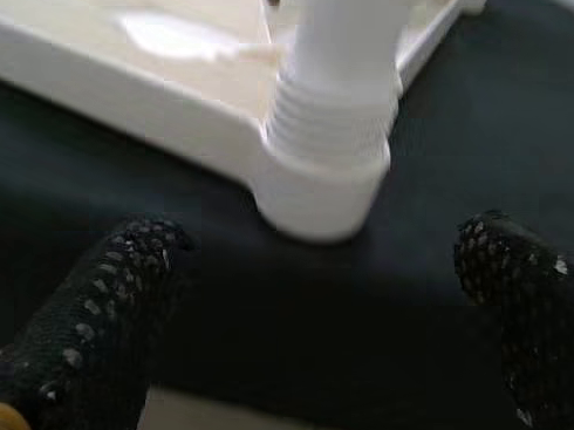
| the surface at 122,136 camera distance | 21 centimeters |
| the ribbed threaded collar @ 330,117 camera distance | 17 centimeters |
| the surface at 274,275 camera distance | 19 centimeters |
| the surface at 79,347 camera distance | 6 centimeters |
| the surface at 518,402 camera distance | 8 centimeters |
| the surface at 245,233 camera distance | 19 centimeters |
